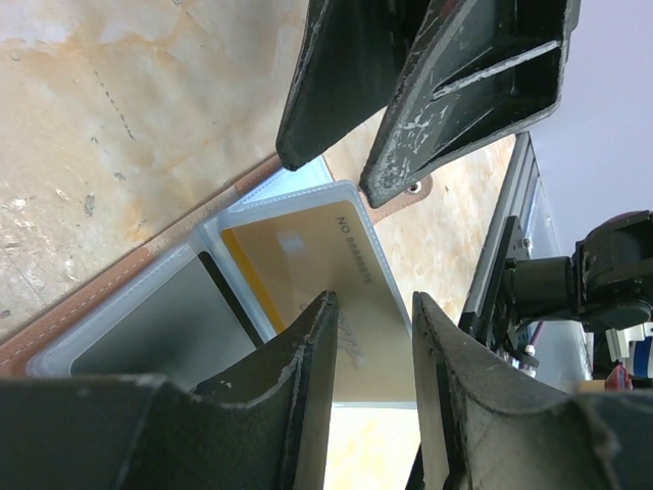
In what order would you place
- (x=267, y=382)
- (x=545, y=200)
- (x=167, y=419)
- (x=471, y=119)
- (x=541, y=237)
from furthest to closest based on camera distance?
(x=545, y=200) > (x=541, y=237) > (x=471, y=119) > (x=267, y=382) > (x=167, y=419)

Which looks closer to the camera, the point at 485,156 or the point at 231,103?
the point at 231,103

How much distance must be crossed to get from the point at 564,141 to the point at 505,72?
568 millimetres

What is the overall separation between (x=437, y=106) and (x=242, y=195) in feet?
0.274

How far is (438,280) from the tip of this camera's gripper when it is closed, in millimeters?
181

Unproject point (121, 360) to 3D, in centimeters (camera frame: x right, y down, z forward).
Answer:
(-5.4, 3.1, 12.3)

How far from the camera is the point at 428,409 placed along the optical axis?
0.324 ft

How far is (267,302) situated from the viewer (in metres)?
0.164

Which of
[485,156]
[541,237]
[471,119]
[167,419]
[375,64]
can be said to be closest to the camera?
[167,419]

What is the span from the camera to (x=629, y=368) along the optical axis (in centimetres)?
144.7

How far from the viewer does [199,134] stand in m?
0.164

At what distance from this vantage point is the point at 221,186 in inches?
6.69

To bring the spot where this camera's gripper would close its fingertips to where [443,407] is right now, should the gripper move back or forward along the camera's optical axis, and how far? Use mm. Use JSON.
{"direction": "back", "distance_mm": 71}

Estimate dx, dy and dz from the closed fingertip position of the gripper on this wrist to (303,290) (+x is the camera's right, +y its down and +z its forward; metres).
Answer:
(-0.024, -0.004, 0.006)

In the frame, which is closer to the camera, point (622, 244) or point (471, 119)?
point (471, 119)

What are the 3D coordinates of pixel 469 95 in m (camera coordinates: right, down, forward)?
(0.047, -0.049, 0.139)

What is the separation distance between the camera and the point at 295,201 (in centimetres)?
13.8

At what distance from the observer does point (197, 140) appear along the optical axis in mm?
163

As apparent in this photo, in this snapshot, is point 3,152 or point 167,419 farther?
point 3,152

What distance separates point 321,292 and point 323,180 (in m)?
0.080

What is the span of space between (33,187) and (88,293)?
31mm

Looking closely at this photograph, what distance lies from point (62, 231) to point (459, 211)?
308 millimetres

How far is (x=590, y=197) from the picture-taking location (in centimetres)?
65.0

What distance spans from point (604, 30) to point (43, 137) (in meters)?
0.631

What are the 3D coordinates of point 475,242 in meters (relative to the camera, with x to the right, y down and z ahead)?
(0.138, -0.002, 0.395)

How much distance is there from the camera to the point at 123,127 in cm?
14.2

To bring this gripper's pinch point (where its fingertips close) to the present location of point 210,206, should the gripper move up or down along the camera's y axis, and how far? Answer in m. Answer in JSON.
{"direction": "up", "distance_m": 0.033}
